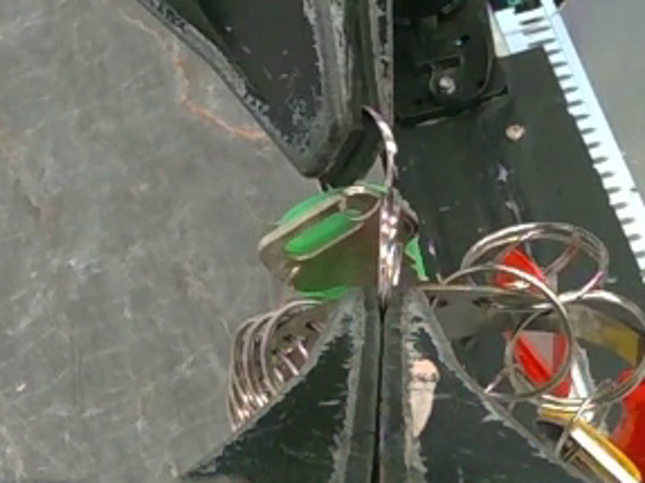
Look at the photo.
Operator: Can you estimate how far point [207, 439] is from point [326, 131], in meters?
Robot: Around 0.388 meters.
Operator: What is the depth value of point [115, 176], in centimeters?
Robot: It's roughly 61.9 centimeters from the lens.
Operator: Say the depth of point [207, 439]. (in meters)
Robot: Approximately 0.510 meters.
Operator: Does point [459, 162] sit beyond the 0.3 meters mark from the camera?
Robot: yes
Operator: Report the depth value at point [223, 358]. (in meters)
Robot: Somewhere near 0.533 meters.
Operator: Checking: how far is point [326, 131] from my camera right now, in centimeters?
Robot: About 14.5 centimeters.
